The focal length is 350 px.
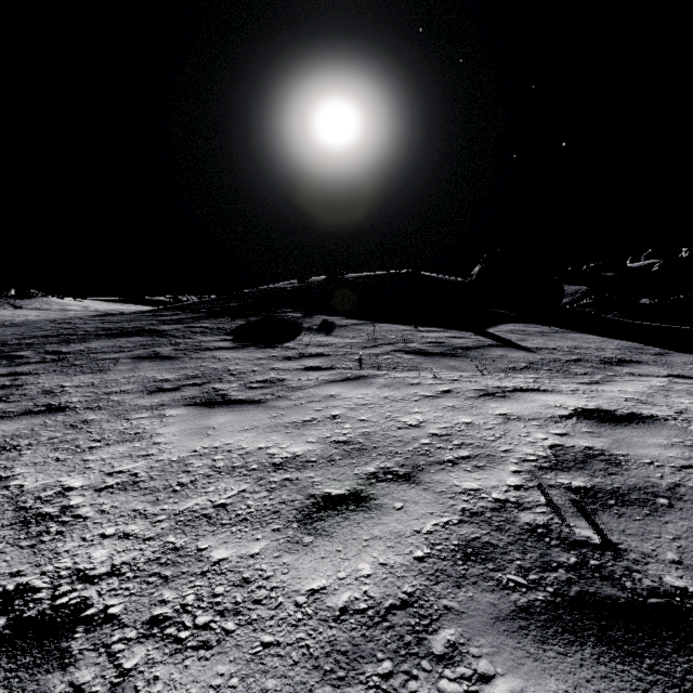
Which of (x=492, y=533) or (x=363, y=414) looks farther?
(x=363, y=414)

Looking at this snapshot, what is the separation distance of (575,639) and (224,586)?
4.13 feet

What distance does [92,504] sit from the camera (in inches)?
83.9

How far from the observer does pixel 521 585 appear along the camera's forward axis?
1308 millimetres

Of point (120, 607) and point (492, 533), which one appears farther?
point (492, 533)

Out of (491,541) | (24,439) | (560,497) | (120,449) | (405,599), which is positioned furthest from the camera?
(24,439)

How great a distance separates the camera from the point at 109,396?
192 inches

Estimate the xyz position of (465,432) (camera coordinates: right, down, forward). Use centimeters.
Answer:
(91, 66, 266)

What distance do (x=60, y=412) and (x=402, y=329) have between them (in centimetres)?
739

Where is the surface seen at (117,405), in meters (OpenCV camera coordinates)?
(-2.96, 0.76, 4.48)

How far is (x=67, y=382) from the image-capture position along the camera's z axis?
5746 mm

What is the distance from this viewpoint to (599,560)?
1.40 meters

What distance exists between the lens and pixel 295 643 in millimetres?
1131

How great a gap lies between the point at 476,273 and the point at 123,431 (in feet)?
63.3

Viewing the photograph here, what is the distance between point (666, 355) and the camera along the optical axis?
23.0 ft

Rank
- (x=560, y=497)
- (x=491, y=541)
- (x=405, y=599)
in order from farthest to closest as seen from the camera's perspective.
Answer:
1. (x=560, y=497)
2. (x=491, y=541)
3. (x=405, y=599)

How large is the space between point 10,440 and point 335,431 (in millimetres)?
3406

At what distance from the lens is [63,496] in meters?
2.26

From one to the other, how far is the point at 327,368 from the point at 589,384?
3709 mm

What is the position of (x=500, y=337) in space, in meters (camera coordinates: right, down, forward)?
(3.88, -0.23, 8.71)

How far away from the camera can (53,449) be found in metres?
3.18

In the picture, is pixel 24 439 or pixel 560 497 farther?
pixel 24 439

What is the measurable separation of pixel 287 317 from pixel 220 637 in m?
11.5
